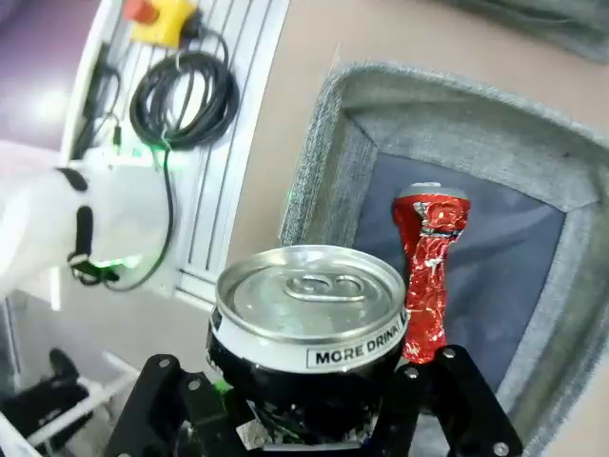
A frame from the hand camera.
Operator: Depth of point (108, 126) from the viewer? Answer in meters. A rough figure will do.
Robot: Looks like 0.46 meters.
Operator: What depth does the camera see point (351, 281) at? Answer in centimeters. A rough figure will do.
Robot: 12 centimeters, roughly.
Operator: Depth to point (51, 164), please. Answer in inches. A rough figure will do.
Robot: 18 inches or so.
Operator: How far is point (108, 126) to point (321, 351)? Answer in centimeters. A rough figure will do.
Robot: Straight line: 53 centimeters.
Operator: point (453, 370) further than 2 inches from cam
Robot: yes
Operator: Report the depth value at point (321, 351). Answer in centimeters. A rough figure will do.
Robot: Point (321, 351) sits about 9 centimeters away.
